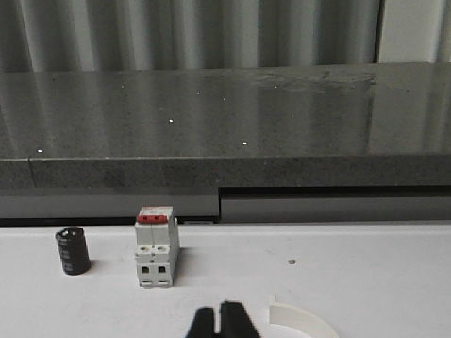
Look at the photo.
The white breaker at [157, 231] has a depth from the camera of 47.7 cm.
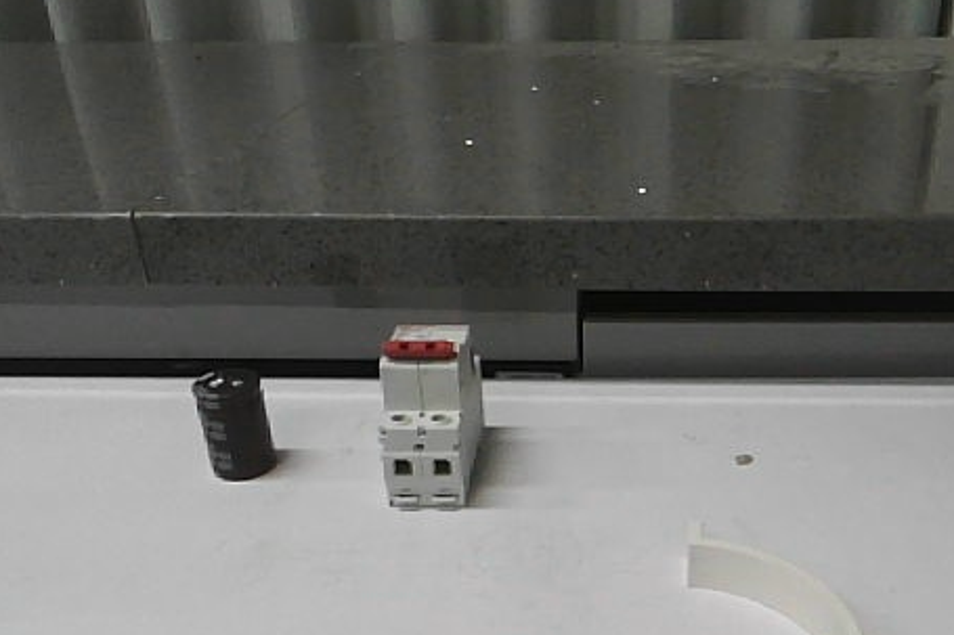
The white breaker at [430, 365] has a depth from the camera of 45.2 cm.
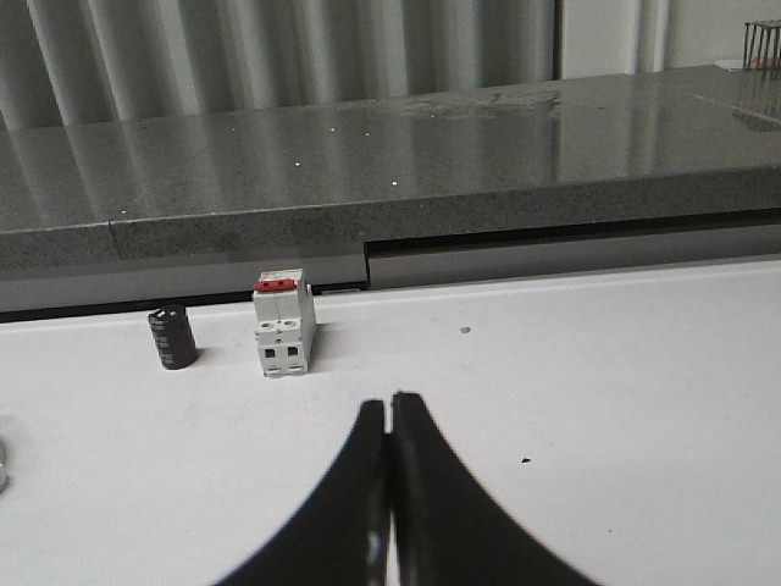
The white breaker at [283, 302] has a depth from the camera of 46.5 cm.
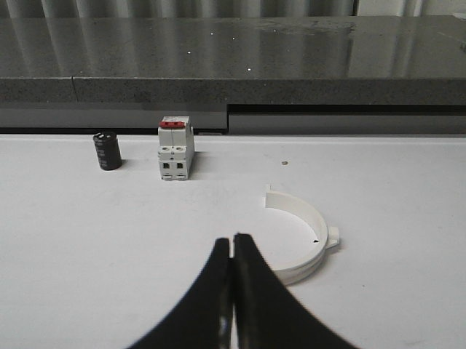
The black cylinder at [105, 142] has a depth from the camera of 47.3 cm.
